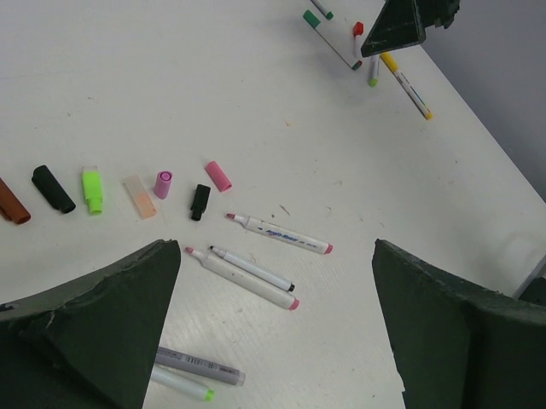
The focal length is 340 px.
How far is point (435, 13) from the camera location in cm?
37.4

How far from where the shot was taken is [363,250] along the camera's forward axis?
0.37 m

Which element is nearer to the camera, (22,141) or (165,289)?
(165,289)

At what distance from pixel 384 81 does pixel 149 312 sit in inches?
21.03

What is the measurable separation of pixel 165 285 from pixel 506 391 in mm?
114

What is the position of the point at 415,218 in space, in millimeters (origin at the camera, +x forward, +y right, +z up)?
(426, 181, -14)

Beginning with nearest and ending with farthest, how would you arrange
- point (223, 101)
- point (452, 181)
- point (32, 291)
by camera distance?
point (32, 291) < point (223, 101) < point (452, 181)

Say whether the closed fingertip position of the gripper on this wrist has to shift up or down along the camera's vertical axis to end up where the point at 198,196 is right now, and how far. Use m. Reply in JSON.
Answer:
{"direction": "up", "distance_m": 0.028}

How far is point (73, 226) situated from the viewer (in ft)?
0.86

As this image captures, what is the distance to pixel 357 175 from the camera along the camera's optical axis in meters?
0.42

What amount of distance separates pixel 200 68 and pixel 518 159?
1.933ft

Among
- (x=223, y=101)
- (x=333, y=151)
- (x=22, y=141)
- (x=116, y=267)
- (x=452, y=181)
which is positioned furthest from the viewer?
(x=452, y=181)

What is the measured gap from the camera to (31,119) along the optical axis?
0.935 ft

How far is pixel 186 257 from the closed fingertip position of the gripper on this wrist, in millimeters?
159

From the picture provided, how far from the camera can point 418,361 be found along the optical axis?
10.0cm

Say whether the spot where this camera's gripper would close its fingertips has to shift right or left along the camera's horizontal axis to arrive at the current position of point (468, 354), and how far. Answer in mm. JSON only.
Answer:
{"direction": "right", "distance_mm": 44}

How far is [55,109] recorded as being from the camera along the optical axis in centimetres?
29.8

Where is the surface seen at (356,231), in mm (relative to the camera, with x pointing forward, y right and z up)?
(377, 93, -26)

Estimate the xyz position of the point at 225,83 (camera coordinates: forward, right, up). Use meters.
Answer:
(0.396, -0.057, 0.148)

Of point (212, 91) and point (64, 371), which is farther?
point (212, 91)

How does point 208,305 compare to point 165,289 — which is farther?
point 208,305

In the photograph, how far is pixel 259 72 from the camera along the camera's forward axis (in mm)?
428

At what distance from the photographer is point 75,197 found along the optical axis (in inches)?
10.71

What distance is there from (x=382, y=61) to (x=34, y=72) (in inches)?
19.45

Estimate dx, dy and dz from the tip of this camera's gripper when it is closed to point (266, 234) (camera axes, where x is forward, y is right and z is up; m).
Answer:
(0.177, -0.007, -0.008)

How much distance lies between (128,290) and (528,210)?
0.64 m

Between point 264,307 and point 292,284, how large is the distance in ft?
0.11
